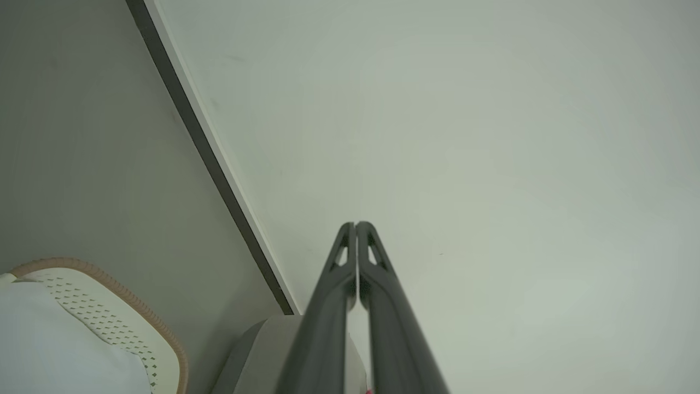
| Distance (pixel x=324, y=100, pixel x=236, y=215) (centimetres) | 43.6 |
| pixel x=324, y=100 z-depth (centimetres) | 60.3 |
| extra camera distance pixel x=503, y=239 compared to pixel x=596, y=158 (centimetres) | 15.2 |
